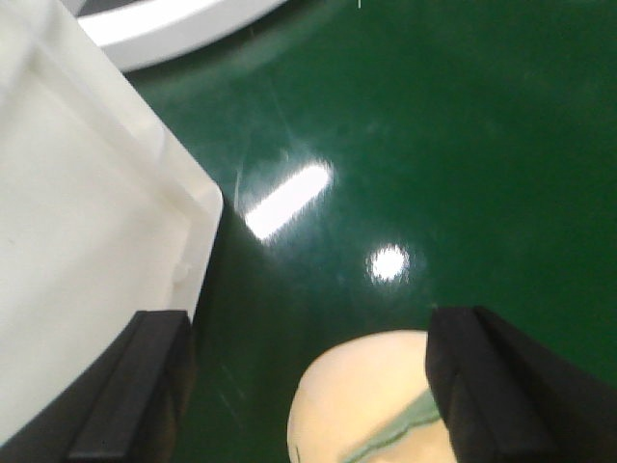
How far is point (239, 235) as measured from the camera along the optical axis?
32.1 centimetres

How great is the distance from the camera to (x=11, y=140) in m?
0.17

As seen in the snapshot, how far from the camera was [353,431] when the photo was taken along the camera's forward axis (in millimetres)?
182

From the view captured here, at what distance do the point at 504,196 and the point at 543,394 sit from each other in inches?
9.10

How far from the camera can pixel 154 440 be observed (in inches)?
3.18

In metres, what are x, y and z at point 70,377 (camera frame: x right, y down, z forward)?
(-0.087, 0.058, 0.175)

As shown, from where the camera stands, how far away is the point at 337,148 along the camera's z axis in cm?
33.3

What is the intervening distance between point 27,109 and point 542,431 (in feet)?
0.63

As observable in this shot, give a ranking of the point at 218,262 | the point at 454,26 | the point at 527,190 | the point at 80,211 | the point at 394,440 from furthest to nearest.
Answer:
the point at 454,26 > the point at 218,262 > the point at 527,190 > the point at 80,211 > the point at 394,440

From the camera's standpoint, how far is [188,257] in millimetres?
288

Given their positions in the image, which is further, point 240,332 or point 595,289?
point 240,332

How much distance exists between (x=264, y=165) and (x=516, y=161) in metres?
0.17

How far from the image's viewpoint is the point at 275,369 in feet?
0.91

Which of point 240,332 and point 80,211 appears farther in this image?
point 240,332

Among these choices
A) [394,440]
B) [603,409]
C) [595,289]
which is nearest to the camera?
[603,409]

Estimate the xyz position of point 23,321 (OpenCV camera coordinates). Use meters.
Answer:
(-0.106, 0.039, 0.178)

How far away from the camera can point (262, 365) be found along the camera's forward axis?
27.9 centimetres

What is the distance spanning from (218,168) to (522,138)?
207 mm

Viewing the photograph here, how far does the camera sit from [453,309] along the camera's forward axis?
0.10 meters

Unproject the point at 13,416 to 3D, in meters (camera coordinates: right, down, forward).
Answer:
(-0.093, 0.063, 0.151)

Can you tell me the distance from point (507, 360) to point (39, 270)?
17.3cm

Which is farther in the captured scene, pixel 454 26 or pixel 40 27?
pixel 454 26
